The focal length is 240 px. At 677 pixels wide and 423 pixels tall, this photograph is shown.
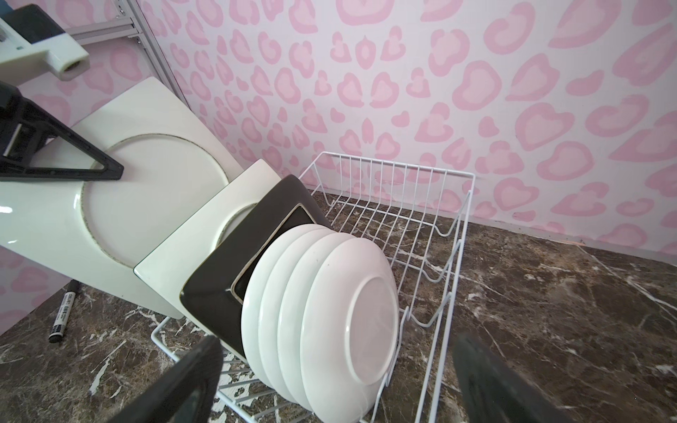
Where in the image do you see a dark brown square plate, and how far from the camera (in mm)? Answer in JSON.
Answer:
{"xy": [226, 279], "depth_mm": 250}

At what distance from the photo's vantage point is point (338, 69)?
1.571ft

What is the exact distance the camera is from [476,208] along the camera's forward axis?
0.526 metres

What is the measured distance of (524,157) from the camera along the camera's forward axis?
16.79 inches

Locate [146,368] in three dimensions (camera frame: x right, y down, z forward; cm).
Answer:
(-31.1, 23.8, 38.5)

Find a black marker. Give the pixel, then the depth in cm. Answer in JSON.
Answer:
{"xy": [63, 311], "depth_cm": 47.0}

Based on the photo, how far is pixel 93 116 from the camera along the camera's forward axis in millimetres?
242

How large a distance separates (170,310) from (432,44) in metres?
0.523

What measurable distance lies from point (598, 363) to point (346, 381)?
34.6 centimetres

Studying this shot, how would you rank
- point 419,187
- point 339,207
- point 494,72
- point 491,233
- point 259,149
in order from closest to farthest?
point 494,72
point 491,233
point 419,187
point 339,207
point 259,149

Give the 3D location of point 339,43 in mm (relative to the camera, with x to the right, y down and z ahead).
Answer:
(5, -300, 450)

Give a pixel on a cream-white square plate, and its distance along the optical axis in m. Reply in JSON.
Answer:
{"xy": [109, 204], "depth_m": 0.249}

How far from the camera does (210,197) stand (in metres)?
0.319

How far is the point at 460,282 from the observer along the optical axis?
41.7 cm

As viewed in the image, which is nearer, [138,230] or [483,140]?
[138,230]

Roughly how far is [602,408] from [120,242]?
58.6 centimetres

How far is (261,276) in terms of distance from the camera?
0.261m

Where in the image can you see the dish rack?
(469, 178)

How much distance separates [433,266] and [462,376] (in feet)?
1.275

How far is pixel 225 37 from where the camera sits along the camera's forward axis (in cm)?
54.2

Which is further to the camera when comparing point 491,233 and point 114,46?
point 114,46
